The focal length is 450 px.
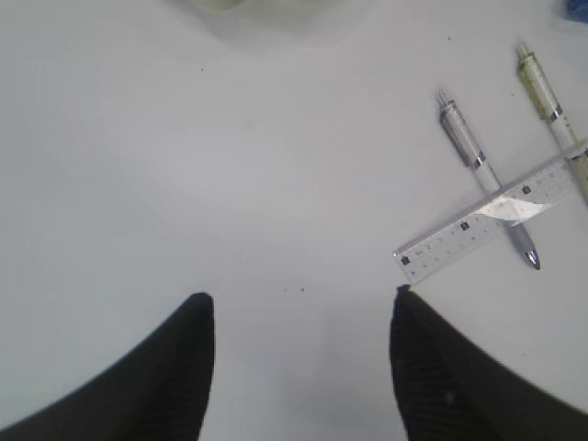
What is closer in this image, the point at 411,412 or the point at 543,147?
the point at 411,412

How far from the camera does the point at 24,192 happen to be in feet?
1.087

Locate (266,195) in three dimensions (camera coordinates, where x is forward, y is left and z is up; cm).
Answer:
(33.3, 2.0, 0.7)

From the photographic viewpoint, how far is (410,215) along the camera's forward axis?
334 millimetres

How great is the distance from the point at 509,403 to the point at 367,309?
0.265m

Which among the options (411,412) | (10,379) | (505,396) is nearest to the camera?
(505,396)

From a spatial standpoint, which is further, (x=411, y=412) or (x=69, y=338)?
(x=69, y=338)

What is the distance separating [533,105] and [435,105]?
73 mm

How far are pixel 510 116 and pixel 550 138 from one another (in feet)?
0.111

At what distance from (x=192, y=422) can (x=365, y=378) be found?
0.253 meters

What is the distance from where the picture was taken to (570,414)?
0.068 metres

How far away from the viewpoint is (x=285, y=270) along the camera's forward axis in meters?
0.331

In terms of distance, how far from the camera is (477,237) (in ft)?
1.083

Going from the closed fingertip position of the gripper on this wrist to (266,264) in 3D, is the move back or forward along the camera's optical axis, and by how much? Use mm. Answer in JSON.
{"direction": "forward", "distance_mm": 210}

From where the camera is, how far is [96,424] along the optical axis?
0.211 feet

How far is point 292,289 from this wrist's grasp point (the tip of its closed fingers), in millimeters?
212

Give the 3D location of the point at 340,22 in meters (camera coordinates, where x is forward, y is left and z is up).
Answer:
(0.339, -0.034, 0.136)

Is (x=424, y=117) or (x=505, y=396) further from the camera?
(x=424, y=117)

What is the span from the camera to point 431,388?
0.091 meters

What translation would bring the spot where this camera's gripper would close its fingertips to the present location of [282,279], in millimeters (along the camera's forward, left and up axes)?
(210, 11, -23)

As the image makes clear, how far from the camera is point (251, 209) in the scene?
33.2 centimetres

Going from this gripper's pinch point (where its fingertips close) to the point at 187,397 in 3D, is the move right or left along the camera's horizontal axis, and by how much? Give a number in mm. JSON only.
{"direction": "left", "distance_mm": 25}

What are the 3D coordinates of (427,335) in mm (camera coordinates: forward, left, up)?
(94, -27, -27)

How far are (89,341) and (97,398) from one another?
28.9 centimetres

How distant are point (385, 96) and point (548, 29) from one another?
5.23 inches

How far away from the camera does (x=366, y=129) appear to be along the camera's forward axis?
1.102ft

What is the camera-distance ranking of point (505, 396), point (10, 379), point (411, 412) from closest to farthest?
1. point (505, 396)
2. point (411, 412)
3. point (10, 379)
